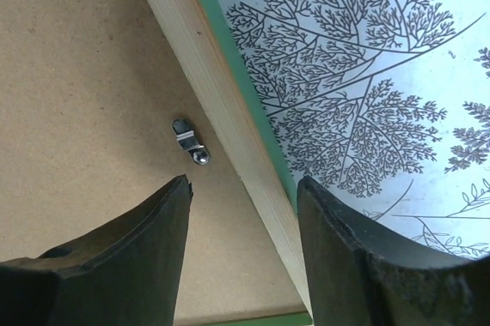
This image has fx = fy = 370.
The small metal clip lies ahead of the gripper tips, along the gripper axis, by 0.016 m.
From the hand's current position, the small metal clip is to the left.
